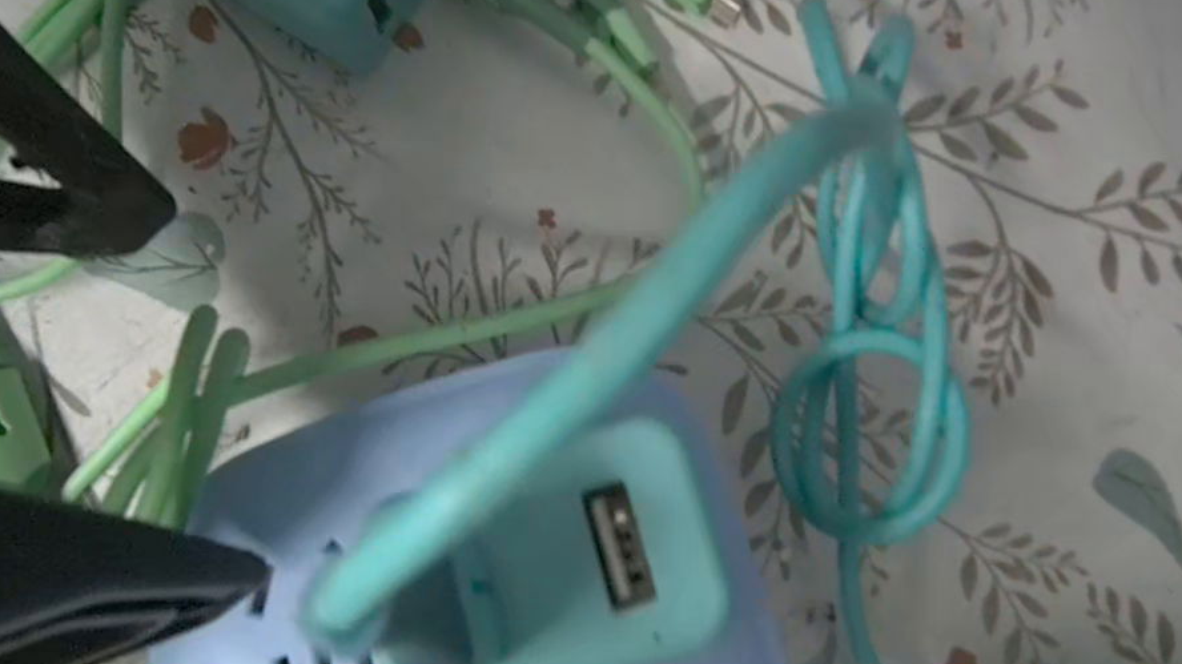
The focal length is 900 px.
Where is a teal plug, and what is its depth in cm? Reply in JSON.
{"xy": [581, 595], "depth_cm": 9.7}
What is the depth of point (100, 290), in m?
0.184
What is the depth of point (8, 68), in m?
0.122
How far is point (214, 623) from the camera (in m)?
0.143
